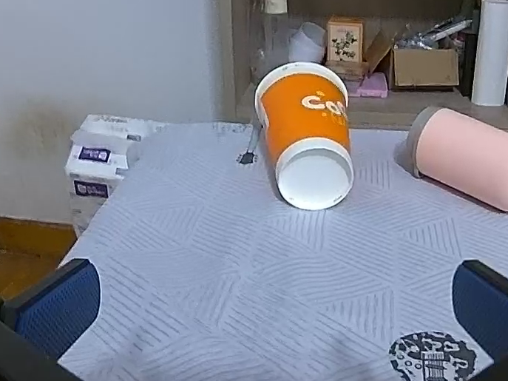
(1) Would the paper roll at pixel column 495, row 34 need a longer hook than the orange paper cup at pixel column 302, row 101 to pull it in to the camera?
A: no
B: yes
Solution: B
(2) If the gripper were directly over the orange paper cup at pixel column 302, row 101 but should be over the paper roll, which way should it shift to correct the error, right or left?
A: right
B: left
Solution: A
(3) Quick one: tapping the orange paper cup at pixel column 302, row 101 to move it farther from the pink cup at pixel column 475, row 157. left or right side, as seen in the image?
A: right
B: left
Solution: A
